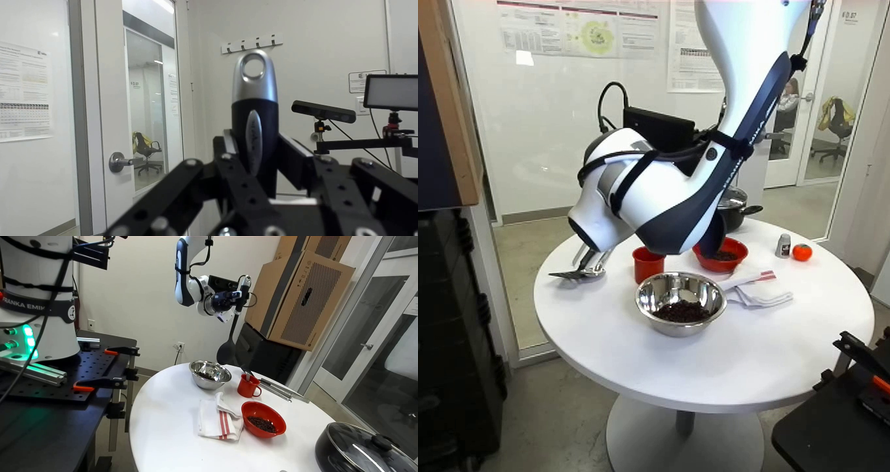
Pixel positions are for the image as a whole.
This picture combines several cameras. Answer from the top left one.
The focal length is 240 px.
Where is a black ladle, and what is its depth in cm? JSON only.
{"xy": [255, 127], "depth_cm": 14.7}
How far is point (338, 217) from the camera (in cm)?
7.7
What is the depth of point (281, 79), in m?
1.806
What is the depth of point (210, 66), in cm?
202.8
